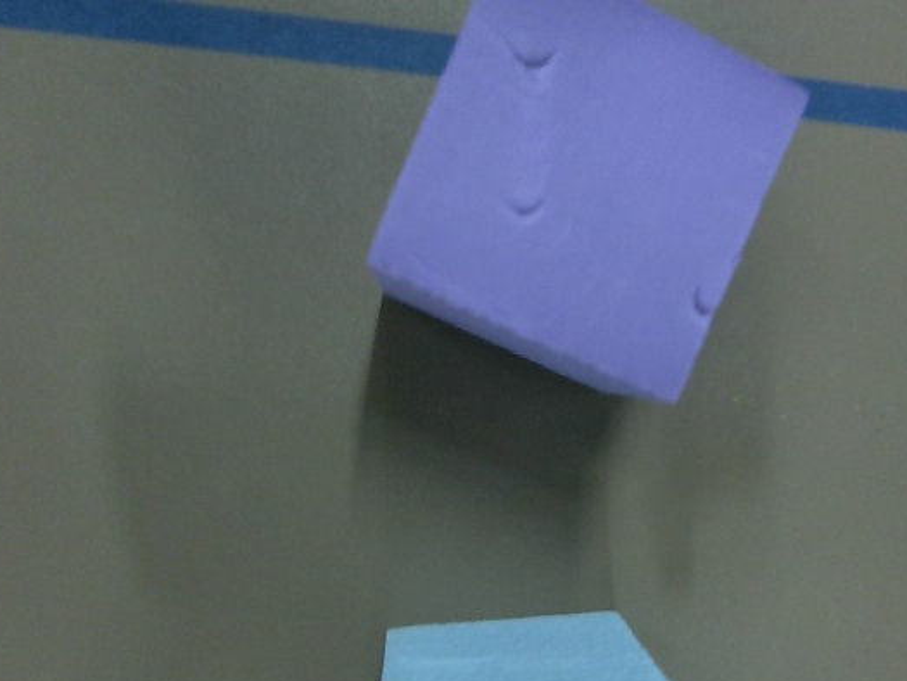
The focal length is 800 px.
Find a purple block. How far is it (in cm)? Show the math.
Pixel: (589, 171)
Edges: (428, 111), (742, 248)
Apparent span = √((742 − 428)² + (248 − 111)²) = 343 px
Physical span ≈ 6.0 cm
Distance from the camera = focal length × physical span / apparent span = 800 × 6.0 / 343 = 14.0 cm
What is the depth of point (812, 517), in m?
0.213
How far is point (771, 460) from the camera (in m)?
0.210
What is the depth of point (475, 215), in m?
0.138
